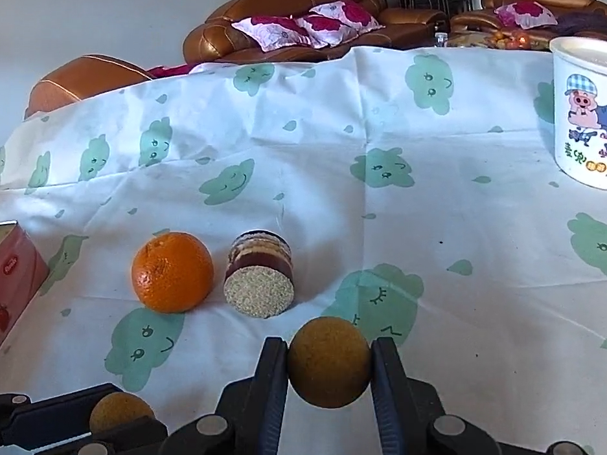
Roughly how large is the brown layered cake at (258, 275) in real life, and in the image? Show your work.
Actual span ≈ 4.3 cm
Opposite edges: (258, 230), (258, 317)
Apparent span = 317 - 230 = 87 px
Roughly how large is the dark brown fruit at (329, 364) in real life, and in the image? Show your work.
Actual span ≈ 2.8 cm
Opposite edges: (329, 316), (329, 408)
Apparent span = 408 - 316 = 92 px
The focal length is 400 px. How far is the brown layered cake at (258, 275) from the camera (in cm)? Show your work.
Distance = focal length * actual span / apparent span = 400 * 4.3 / 87 = 19.8 cm
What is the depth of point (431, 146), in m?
0.31
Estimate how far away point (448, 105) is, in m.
0.33
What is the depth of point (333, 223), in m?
0.24
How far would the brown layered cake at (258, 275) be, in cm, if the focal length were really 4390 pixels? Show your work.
Distance = focal length * actual span / apparent span = 4390 * 4.3 / 87 = 217.0 cm
